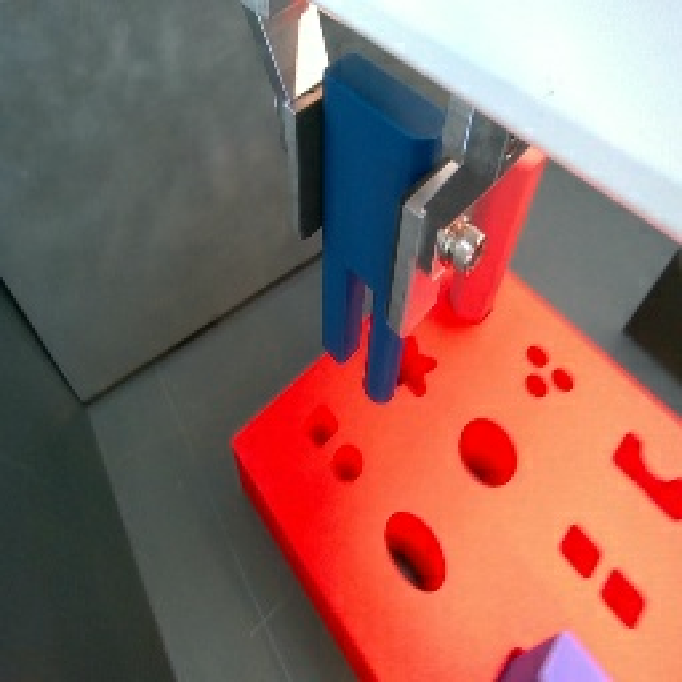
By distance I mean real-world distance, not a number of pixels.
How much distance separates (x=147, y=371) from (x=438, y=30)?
0.31m

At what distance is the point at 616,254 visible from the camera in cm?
42.4

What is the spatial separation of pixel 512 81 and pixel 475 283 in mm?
227

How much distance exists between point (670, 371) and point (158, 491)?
1.380 ft

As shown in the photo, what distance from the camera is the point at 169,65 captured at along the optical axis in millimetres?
326

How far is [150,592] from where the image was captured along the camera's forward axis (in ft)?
0.85

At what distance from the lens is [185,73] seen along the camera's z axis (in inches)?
13.07

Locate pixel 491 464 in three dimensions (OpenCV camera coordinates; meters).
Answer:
(0.109, 0.063, 0.286)

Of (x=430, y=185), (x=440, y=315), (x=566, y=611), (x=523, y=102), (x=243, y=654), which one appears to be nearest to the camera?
(x=523, y=102)

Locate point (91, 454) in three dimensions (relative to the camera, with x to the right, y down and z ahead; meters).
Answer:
(-0.169, 0.058, 0.290)

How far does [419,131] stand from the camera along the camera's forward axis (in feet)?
0.36

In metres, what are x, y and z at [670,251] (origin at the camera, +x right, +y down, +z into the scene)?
(0.349, -0.072, 0.428)

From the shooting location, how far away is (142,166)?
322 mm

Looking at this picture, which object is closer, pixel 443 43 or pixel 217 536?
pixel 443 43

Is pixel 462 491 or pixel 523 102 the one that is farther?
pixel 462 491

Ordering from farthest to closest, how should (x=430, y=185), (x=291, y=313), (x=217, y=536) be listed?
(x=291, y=313) > (x=217, y=536) > (x=430, y=185)

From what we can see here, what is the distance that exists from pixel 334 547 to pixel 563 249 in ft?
1.13

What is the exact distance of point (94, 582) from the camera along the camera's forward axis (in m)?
0.22

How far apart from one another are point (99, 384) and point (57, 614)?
0.16 m

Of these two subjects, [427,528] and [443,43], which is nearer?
[443,43]

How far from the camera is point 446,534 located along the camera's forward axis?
0.23 meters

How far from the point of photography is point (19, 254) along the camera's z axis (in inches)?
11.40

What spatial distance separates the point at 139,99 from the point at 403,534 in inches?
11.97
